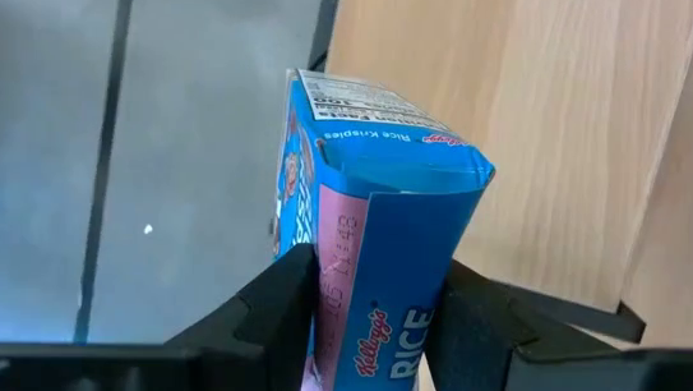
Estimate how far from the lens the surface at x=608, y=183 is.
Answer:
22.7 cm.
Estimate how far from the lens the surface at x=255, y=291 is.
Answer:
7.5 cm.
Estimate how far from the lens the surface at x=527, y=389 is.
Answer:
5.5 cm.
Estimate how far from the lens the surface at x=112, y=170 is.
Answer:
166.2 cm.
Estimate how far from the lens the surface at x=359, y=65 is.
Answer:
26.6 cm.
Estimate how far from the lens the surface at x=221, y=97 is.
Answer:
147.4 cm.
